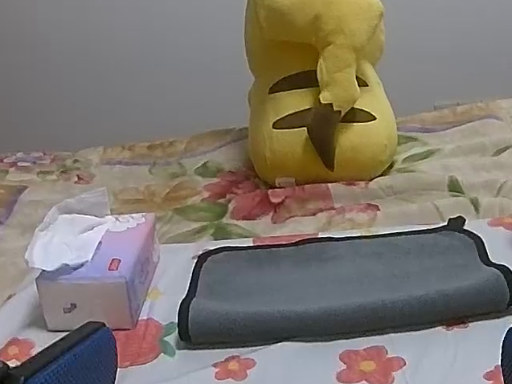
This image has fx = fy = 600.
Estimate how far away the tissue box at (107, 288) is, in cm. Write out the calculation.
Physical span ~ 7.3 cm
Endpoints: (93, 255), (125, 328)
Apparent span = sqrt((125 - 93)**2 + (328 - 255)**2) = 80 px
Depth = focal length * physical span / apparent span = 600 * 7.3 / 80 = 54.8 cm
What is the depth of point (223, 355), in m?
0.48
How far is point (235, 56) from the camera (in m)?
1.85
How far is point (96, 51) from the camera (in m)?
1.80
